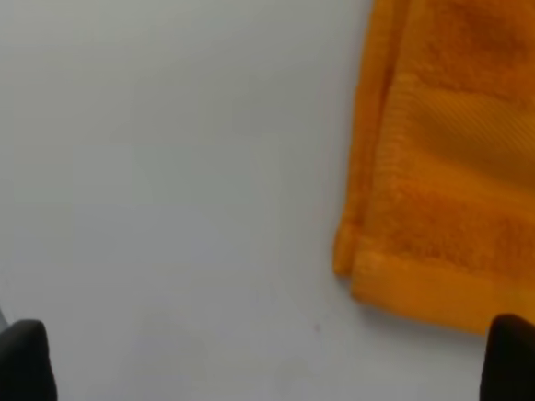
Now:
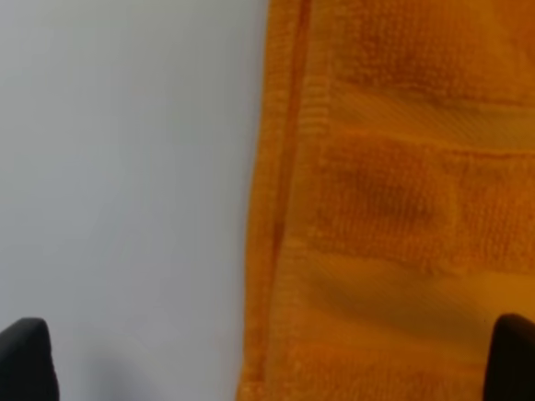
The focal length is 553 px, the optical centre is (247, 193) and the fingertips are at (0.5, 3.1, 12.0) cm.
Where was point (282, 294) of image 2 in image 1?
[389, 130]
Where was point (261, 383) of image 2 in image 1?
[358, 228]
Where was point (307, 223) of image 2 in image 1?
[418, 57]
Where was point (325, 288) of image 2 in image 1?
[427, 127]
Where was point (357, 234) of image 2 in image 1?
[462, 68]
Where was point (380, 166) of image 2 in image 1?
out of view
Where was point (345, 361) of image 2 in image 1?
[442, 199]
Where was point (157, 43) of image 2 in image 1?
out of view
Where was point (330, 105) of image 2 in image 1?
out of view
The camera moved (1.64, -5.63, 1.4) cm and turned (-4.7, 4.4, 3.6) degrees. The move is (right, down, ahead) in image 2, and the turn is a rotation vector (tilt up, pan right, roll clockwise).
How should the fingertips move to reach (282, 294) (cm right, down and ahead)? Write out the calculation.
Same point in image 1: (389, 130)
Lens distortion: small
With the camera's turn undone = (389, 130) rotated by (4.7, -4.4, -3.6) degrees = (340, 77)
Parallax in y = 77 - 294 = -217 px
Pixels from centre = 77 - 193 = -116 px
Depth = (focal length * move down - pixels from centre * move ahead) / parallax = (553 * (-5.63) - (-116) * 1.4) / (-217) = (-3113.39 - (-162.4)) / (-217) = -2950.99 / (-217) = 13.6 cm
Right of the camera = (x - centre x) * depth / focal length = (282 - 247) * 13.6 / 553 = 0.9 cm
Down from the camera = (y - centre y) * depth / focal length = (294 - 193) * 13.6 / 553 = 2.5 cm
Offset = (right, down, depth) - fingertips = (0.9, 2.5, 13.6) - (0.5, 3.1, 12.0) = (0.4, -0.6, 1.6) cm
If I closed now, would that point be between the fingertips? no
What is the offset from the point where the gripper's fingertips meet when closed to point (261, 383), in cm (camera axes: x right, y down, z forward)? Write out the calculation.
Same point in image 1: (358, 228)
Lens distortion: small
With the camera's turn undone = (358, 228) rotated by (4.7, -4.4, -3.6) degrees = (315, 177)
Parallax in y = 177 - 383 = -206 px
Pixels from centre = 177 - 193 = -16 px
Depth = (focal length * move down - pixels from centre * move ahead) / parallax = (553 * (-5.63) - (-16) * 1.4) / (-206) = (-3113.39 - (-22.4)) / (-206) = -3090.99 / (-206) = 15.0 cm
Right of the camera = (x - centre x) * depth / focal length = (261 - 247) * 15.0 / 553 = 0.4 cm
Down from the camera = (y - centre y) * depth / focal length = (383 - 193) * 15.0 / 553 = 5.2 cm
Offset = (right, down, depth) - fingertips = (0.4, 5.2, 15.0) - (0.5, 3.1, 12.0) = (-0.1, 2.1, 3.0) cm
If I closed now, would that point be between the fingertips? no
